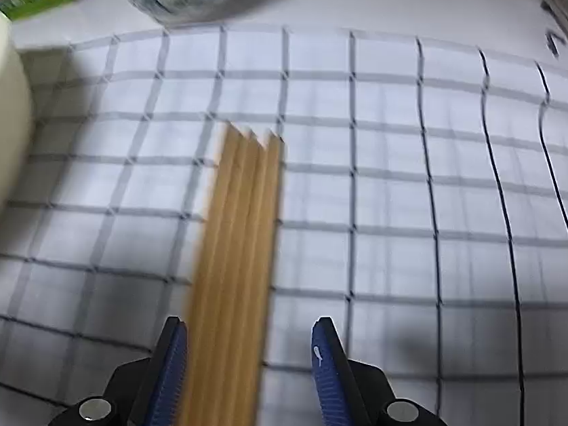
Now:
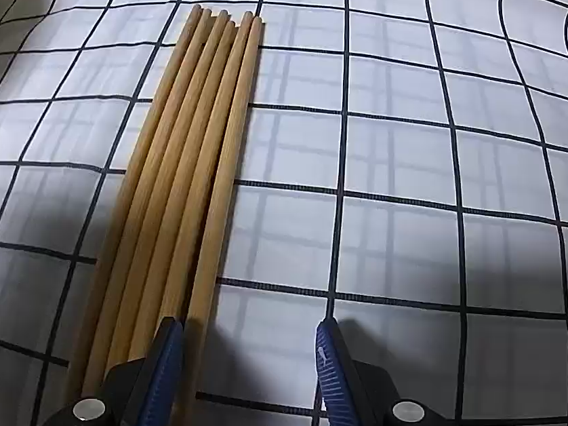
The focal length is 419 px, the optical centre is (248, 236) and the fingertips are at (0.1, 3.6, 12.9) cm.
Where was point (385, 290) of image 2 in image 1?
[382, 362]
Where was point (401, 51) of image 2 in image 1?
[398, 161]
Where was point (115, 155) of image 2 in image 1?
[175, 268]
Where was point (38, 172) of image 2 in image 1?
[112, 280]
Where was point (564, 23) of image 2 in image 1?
[539, 115]
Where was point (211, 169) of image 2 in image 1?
[250, 279]
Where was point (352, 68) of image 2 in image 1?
[358, 181]
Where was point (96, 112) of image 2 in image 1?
[153, 226]
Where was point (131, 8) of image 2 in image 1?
[169, 122]
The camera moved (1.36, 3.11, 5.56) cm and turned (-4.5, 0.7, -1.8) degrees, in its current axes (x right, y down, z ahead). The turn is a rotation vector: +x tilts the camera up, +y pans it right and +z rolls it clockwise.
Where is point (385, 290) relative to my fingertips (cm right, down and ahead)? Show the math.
Same point in image 1: (382, 362)
Lens distortion: too large to triangulate
Depth by eye: about 13.6 cm
Right of the camera: about 4.6 cm
Down from the camera: about 1.8 cm
From the fingertips = (right, down, depth) - fingertips = (4.6, 1.8, 13.6) - (0.1, 3.6, 12.9) = (4.5, -1.8, 0.7) cm
Between the fingers? maybe
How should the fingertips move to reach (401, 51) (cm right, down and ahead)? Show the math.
Same point in image 1: (398, 161)
Lens distortion: too large to triangulate
Depth by eye: about 18.2 cm
Right of the camera: about 7.5 cm
Down from the camera: about -9.1 cm
From the fingertips = (right, down, depth) - fingertips = (7.5, -9.1, 18.2) - (0.1, 3.6, 12.9) = (7.4, -12.7, 5.3) cm
Between the fingers? no
